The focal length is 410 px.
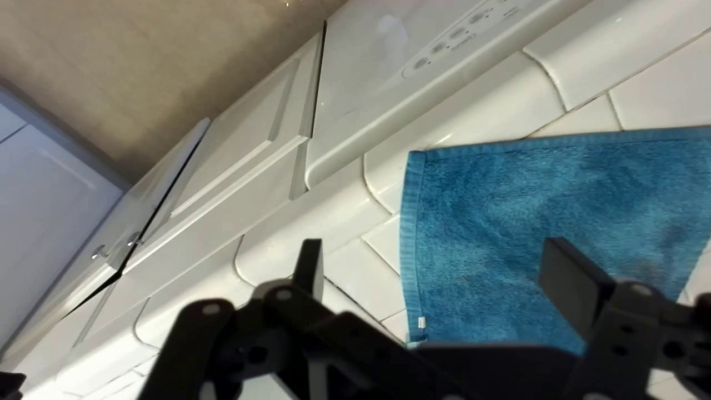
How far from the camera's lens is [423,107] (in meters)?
0.371

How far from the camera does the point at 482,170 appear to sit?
1.057ft

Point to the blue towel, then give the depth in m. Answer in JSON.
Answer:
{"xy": [522, 222], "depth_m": 0.356}

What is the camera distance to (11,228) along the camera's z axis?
99.7 centimetres

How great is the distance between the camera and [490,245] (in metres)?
0.371

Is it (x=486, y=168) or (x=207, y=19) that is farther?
(x=207, y=19)

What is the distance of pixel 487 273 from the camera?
39.0cm

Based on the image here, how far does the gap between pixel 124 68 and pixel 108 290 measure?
2.775ft

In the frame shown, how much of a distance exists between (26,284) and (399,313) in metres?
0.976

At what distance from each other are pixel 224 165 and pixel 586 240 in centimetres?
55.8

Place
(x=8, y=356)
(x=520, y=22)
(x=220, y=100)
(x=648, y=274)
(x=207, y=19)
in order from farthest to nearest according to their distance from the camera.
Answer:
1. (x=220, y=100)
2. (x=207, y=19)
3. (x=8, y=356)
4. (x=648, y=274)
5. (x=520, y=22)

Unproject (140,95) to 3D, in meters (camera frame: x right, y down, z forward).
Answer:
(-0.678, -0.336, 1.268)

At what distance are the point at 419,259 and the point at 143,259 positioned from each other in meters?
0.469

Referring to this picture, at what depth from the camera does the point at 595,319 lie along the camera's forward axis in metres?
0.125

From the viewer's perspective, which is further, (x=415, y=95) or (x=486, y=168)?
(x=415, y=95)

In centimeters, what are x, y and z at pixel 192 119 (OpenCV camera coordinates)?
(-53.5, -26.9, 131.1)

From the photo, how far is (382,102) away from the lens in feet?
1.329

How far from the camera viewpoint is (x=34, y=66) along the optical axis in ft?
3.978
